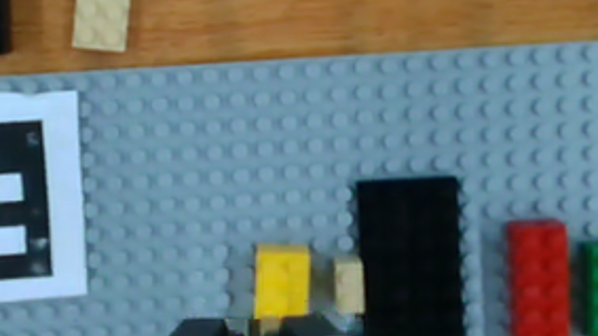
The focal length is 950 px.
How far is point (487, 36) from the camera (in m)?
0.30
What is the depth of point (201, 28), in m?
0.30
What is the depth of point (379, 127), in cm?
30.3
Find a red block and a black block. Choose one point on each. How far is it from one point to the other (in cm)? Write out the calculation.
Red block: at (537, 239), depth ≈ 29.7 cm
Black block: at (406, 208), depth ≈ 29.9 cm
Offset across the image ≈ 4.1 cm
Depth offset = 29.9 − 29.7 = 0.2 cm
Straight-line distance = √(offset across the image² + depth offset²) = √(4.1² + 0.2²) = 4.1 cm
